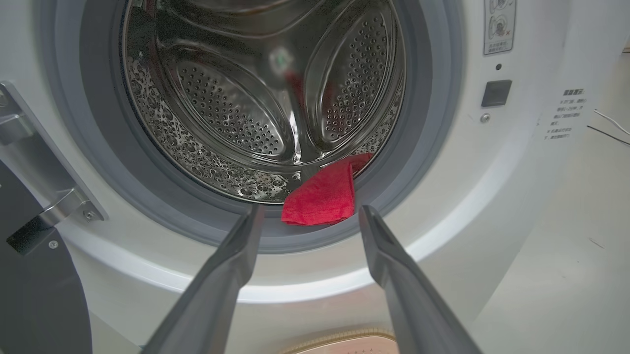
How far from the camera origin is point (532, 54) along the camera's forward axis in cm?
16.9

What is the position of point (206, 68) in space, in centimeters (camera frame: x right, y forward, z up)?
(-22.7, 49.9, 25.7)

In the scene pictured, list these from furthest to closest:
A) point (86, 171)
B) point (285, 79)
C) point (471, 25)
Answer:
point (285, 79), point (86, 171), point (471, 25)

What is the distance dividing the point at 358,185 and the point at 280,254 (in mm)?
124

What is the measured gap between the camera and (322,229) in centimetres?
27.3

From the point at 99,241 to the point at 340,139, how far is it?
1.659ft

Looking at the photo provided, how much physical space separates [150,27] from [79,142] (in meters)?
0.36

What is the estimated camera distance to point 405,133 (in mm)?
232

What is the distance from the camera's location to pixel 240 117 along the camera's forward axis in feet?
1.86

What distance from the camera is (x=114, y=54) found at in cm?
21.6

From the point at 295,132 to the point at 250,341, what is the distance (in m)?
0.44

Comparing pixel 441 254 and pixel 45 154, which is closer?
pixel 45 154

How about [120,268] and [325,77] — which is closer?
[120,268]

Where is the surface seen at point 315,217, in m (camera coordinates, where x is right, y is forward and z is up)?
(0.000, 0.261, -0.030)

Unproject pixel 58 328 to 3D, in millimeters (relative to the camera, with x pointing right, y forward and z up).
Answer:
(-228, 200, -123)

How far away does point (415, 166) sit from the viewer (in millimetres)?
226

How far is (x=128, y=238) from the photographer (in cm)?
26.4

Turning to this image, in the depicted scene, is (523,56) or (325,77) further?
(325,77)

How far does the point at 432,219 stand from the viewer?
10.38 inches

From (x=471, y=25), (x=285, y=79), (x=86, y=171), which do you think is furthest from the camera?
(x=285, y=79)

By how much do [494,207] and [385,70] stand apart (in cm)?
39.1

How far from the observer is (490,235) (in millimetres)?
262

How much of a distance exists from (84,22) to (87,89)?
50 millimetres
